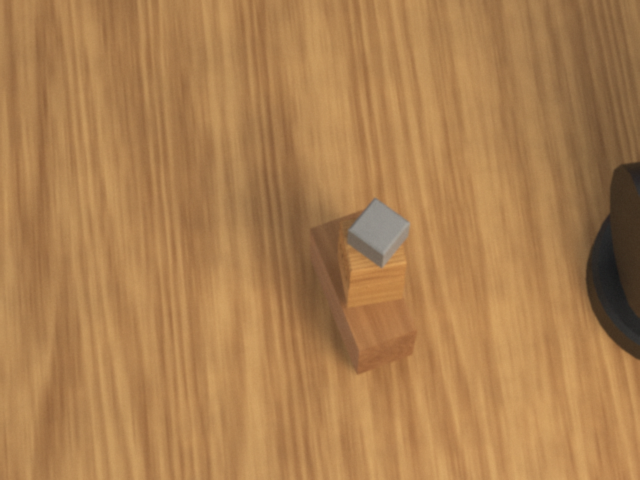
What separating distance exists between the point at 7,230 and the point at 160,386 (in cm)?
16.3

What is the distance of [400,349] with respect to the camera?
1.182 m

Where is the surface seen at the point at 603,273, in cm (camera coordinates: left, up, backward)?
(-19.7, -2.3, -119.1)

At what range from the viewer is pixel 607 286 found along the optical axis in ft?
3.898

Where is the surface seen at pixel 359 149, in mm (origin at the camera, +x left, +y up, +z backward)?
(-29, 67, -1261)

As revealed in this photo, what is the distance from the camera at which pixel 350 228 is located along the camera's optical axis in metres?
1.067

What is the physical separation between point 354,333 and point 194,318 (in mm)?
131

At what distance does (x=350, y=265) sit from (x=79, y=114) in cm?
29.0

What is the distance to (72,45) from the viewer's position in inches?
50.74

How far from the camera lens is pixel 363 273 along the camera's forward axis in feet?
3.584

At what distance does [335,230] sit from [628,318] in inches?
8.30

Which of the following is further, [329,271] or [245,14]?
[245,14]

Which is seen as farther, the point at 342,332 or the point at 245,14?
the point at 245,14

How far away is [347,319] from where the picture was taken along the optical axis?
3.782ft

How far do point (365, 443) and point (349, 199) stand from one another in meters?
0.181

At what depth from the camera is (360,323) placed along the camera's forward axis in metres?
1.152

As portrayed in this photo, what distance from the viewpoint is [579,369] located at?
1204mm

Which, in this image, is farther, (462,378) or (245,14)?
(245,14)

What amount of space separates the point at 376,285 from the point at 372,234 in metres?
0.065

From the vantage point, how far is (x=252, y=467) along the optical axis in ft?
3.869

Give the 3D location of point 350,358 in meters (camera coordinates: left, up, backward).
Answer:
(-0.021, -0.083, -1.206)
